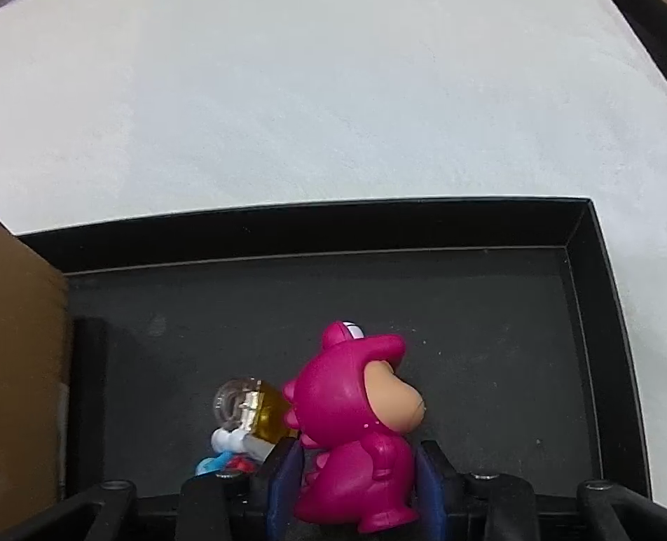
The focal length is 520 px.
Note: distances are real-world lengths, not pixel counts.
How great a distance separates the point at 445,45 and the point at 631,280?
185 millimetres

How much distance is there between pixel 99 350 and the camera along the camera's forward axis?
215 millimetres

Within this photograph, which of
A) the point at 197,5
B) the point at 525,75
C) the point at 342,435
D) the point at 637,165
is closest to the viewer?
the point at 342,435

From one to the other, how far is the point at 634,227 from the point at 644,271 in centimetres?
2.5

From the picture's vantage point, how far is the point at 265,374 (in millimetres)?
201

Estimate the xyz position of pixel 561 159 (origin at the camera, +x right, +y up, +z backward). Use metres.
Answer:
(0.114, 0.059, -0.243)

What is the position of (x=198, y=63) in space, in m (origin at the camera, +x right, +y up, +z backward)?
(-0.090, 0.140, -0.323)

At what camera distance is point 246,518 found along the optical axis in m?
0.09

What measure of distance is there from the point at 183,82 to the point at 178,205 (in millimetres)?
105

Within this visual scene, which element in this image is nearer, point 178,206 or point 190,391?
point 190,391

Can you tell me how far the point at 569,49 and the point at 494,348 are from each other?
217 millimetres

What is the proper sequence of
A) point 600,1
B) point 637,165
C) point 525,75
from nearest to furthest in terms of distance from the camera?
point 637,165
point 525,75
point 600,1

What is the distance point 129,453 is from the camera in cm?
18.9

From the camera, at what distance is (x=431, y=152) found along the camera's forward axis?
25.5 cm

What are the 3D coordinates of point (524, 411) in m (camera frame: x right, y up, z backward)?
(0.072, -0.052, -0.182)

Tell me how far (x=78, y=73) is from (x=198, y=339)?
267 millimetres

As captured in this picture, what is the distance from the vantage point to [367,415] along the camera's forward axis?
0.13 m

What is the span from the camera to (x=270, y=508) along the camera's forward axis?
0.09m

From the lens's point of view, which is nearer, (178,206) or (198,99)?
(178,206)

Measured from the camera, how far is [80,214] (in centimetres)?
27.2

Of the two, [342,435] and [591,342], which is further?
[591,342]

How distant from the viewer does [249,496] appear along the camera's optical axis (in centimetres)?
9.6

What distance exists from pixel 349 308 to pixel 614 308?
4.11 inches
